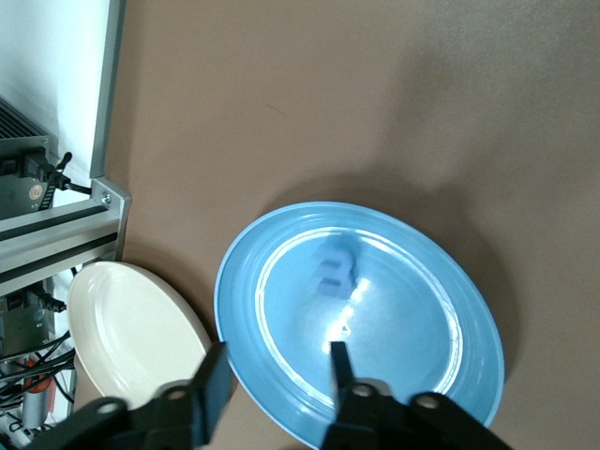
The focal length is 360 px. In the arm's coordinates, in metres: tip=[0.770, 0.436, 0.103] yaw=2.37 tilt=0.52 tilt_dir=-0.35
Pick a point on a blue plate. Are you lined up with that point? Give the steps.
Blue plate: at (322, 272)
Going straight down, the gripper lands at: (347, 277)
Error right in the image: about -0.019 m
Error up in the image: about 0.000 m
Image right, in the arm's axes = (cos(yaw), sin(yaw)) = (cos(2.37), sin(2.37)) = (-0.717, 0.697)
Image up, in the arm's axes = (-sin(yaw), cos(yaw)) = (-0.697, -0.717)
Move = error right * image right + error up * image up = -0.019 * (-0.717, 0.697) + 0.000 * (-0.697, -0.717) = (0.014, -0.013) m
Goal = tip + move = (0.770, 0.436) + (0.014, -0.013) = (0.784, 0.423) m
Distance to move = sqrt(0.014^2 + (-0.013)^2) = 0.019 m
Lined up (within 0.02 m)? 0.019 < 0.02, so yes
